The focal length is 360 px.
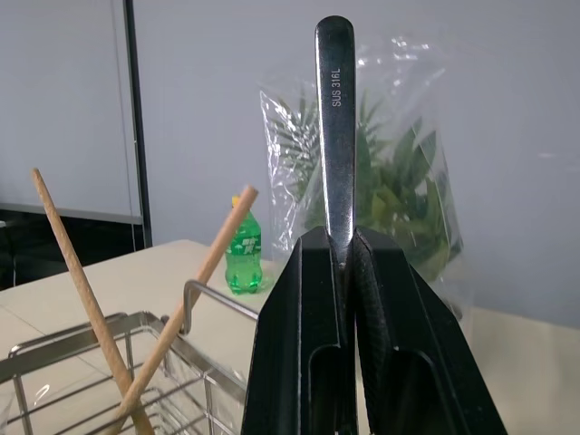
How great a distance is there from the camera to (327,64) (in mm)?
103

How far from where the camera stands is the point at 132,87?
102.2 centimetres

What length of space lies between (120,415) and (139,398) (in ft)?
0.038

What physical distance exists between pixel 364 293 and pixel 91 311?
0.661 feet

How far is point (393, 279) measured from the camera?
68mm

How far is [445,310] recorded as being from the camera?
0.065 meters

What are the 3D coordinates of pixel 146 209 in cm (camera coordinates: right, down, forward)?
(-43.7, -2.1, 111.0)

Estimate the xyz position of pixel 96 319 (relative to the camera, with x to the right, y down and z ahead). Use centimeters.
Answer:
(-11.4, 6.2, 21.3)

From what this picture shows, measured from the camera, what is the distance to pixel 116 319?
241mm

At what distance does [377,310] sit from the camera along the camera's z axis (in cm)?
6.5

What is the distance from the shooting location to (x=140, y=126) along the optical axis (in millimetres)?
1042

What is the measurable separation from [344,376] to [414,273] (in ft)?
0.084

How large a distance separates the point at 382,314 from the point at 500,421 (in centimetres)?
2.2

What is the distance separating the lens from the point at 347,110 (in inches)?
4.00

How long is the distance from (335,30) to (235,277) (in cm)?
52.4

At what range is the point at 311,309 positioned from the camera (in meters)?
0.063

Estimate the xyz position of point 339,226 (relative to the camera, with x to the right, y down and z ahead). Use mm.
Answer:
(14, 2, 93)
